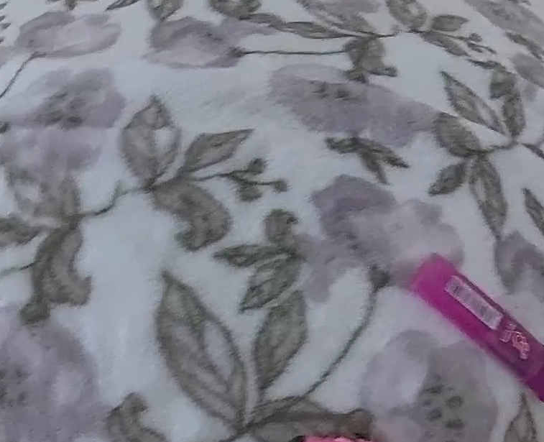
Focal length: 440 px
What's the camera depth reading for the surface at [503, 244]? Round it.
About 18 cm from the camera.
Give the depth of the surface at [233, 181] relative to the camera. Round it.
Roughly 18 cm.
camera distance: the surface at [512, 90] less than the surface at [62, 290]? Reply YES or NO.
NO.
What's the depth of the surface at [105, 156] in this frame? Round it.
About 18 cm from the camera.
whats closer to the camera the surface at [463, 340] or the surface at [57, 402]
Going with the surface at [57, 402].
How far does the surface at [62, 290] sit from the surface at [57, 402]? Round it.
approx 4 cm
